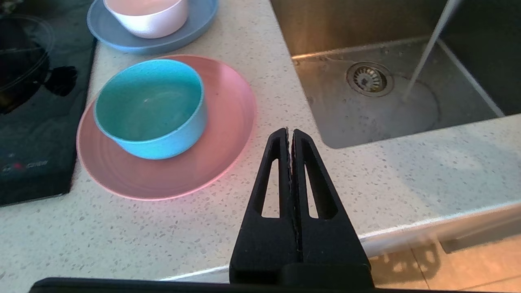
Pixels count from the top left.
Let me know whether the teal bowl at <151, 116> exceeds 20 centimetres in width. Return a boolean.
Answer:
false
